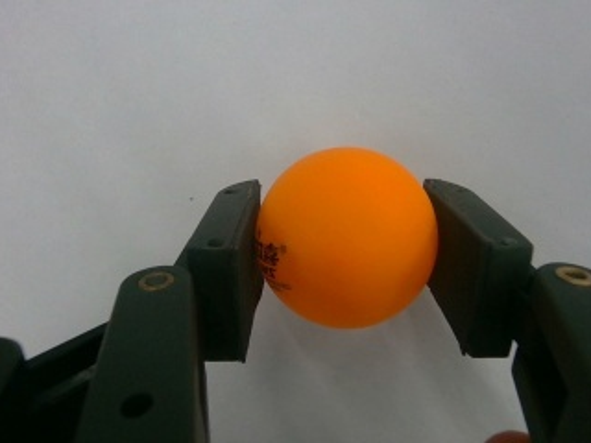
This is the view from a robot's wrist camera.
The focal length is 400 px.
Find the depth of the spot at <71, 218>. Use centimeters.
13.6 cm
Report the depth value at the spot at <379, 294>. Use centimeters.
8.3 cm
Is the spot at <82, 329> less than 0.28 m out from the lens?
Yep
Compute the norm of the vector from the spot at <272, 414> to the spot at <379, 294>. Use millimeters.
64 mm
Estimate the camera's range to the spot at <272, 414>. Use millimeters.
123 mm
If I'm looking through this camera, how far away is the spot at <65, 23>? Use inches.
5.6 in
